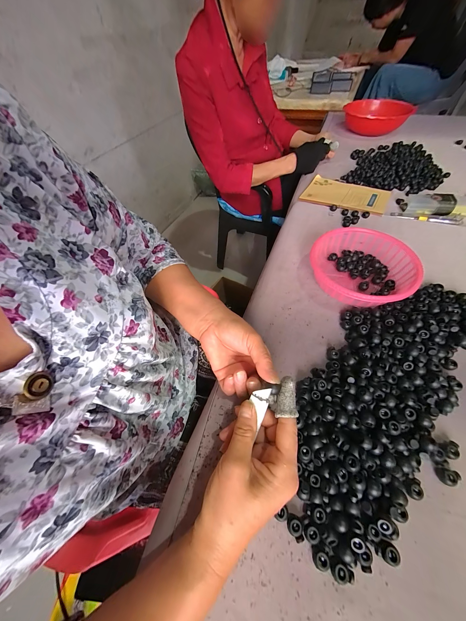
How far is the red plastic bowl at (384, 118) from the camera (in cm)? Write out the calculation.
Edge pixels: (343, 111), (415, 111)
Real size: about 28.6 cm
Size in the image = 415 - 343 = 72 px
Focal length: about 210 px
Distance = focal length * real size / size in the image = 210 * 28.6 / 72 = 83.4 cm
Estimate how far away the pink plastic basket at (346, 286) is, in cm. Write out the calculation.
Edge pixels: (310, 265), (423, 265)
Real size: about 20.1 cm
Size in the image = 423 - 310 = 113 px
Distance = focal length * real size / size in the image = 210 * 20.1 / 113 = 37.4 cm
